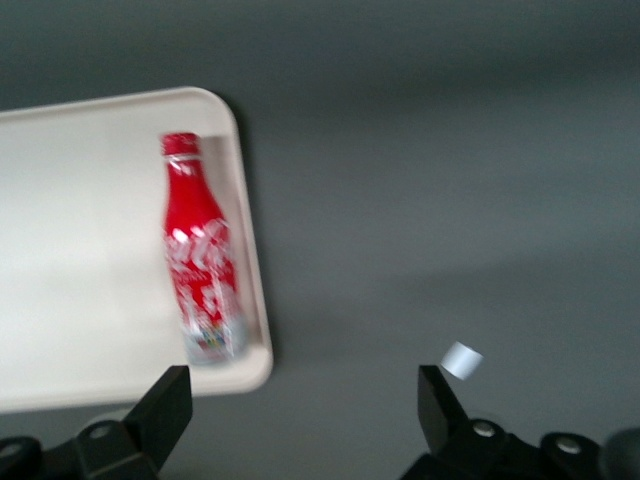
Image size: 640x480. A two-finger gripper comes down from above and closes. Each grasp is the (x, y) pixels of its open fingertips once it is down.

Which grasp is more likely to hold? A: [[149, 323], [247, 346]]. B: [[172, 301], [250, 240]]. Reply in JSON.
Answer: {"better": "B", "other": "off_balance"}

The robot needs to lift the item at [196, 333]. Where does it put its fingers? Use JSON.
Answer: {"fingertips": [[167, 279], [247, 230]]}

